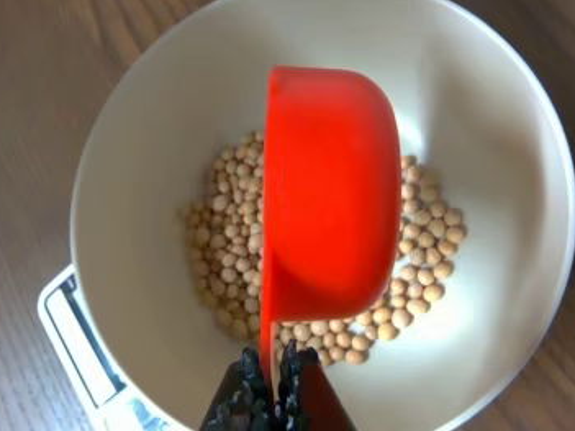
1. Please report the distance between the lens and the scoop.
The distance between the lens and the scoop is 10.3 centimeters.
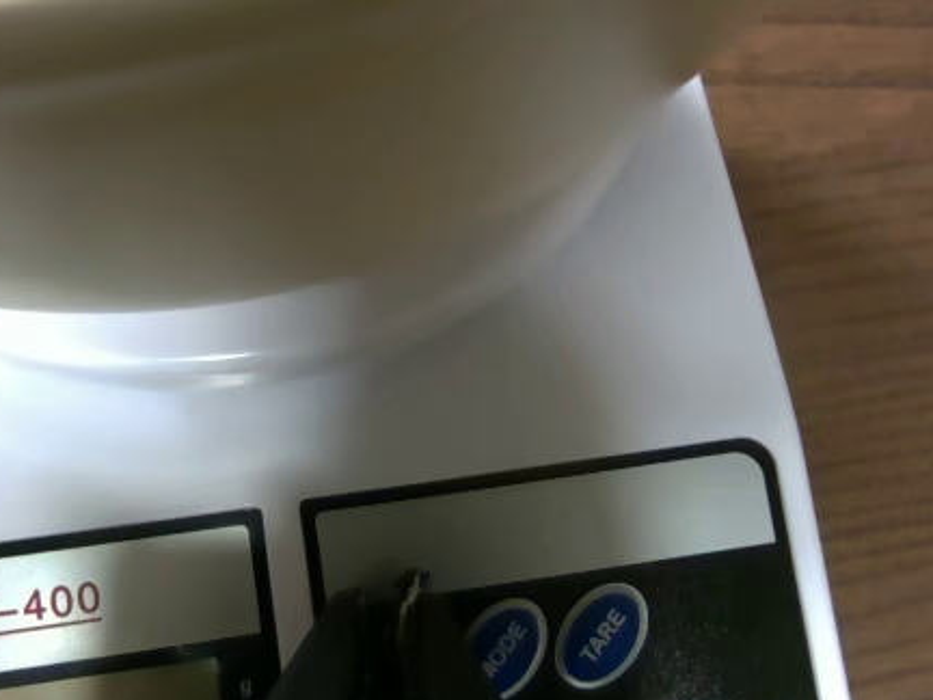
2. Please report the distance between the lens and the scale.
The distance between the lens and the scale is 9.5 centimeters.
